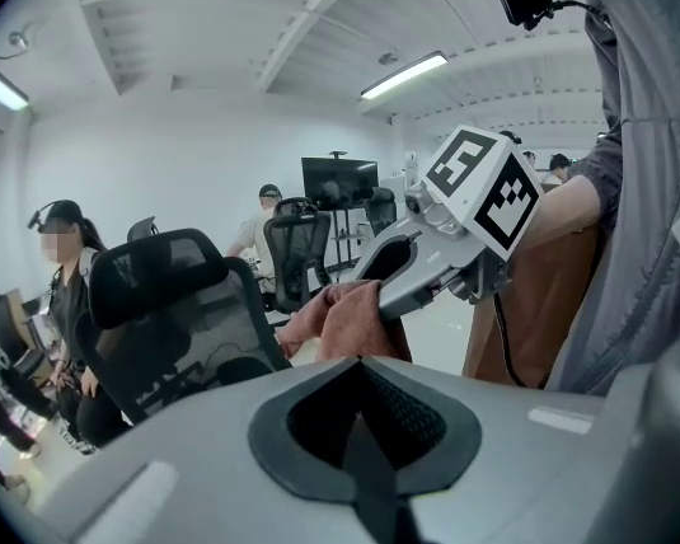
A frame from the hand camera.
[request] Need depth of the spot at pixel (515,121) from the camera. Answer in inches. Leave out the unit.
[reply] 91.0
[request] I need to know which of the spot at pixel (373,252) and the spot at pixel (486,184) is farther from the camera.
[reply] spot at pixel (373,252)
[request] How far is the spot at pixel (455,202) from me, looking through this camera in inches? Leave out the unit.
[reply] 4.2
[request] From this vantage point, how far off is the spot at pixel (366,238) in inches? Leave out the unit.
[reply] 128.1
